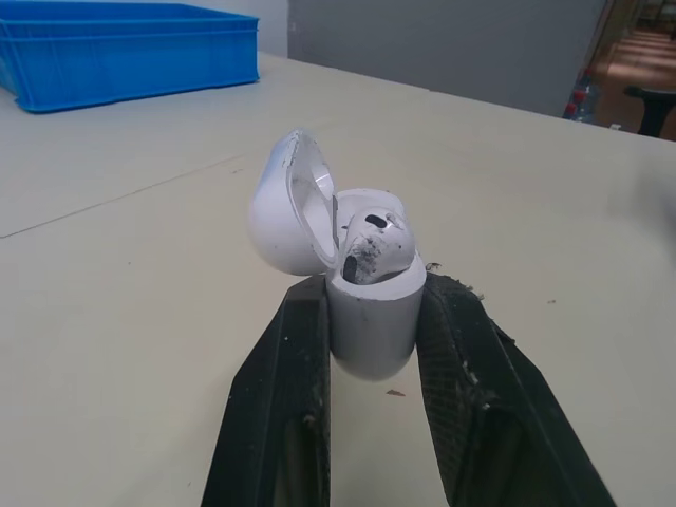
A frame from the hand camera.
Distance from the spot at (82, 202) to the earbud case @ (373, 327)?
roughly 0.266 m

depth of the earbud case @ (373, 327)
roughly 0.078 m

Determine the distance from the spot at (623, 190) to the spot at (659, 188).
roughly 0.036 m

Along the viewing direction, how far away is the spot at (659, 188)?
roughly 0.349 m

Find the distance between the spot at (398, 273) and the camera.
roughly 0.078 m

